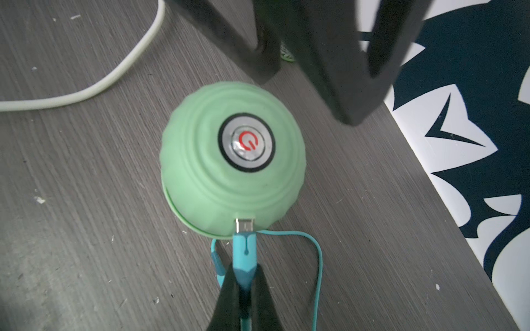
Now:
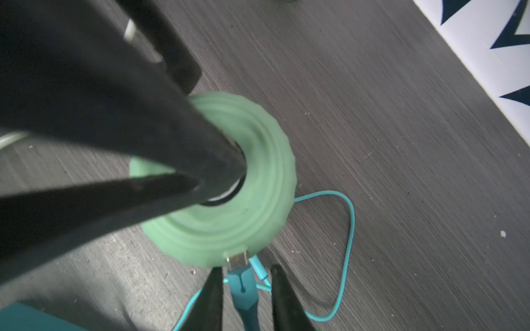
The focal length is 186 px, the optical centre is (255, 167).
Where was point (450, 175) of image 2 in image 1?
[400, 230]
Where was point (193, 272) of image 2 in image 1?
[156, 302]
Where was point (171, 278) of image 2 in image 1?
[128, 307]
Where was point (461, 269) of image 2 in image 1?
[409, 318]
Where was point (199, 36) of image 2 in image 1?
[207, 66]
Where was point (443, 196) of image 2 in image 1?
[395, 247]
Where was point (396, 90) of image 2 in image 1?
[363, 151]
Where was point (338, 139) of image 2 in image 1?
[316, 183]
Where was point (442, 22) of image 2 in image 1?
[394, 109]
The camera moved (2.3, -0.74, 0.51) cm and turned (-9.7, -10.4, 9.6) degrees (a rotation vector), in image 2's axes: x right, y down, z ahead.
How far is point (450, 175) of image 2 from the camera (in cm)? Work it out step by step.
Match in image 1: (400, 230)
Lens distortion: small
Without the rotation = (400, 230) rotated by (9.7, 10.4, -9.6) degrees = (465, 174)
Shift in x = 465 − 450 = 15 px
Pixels from centre = 465 − 255 = 210 px
Depth = (focal length × move right − pixels from centre × move ahead) ÷ shift = (186 × 2.3 − 210 × 0.51) ÷ 15 = (427.8 − 107.1) ÷ 15 = 320.7 ÷ 15 = 21.4 cm
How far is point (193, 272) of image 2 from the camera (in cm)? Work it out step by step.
Match in image 1: (156, 302)
Lens distortion: small, but non-square pixels can throw off triangulation
Estimated depth ≈ 17.5 cm
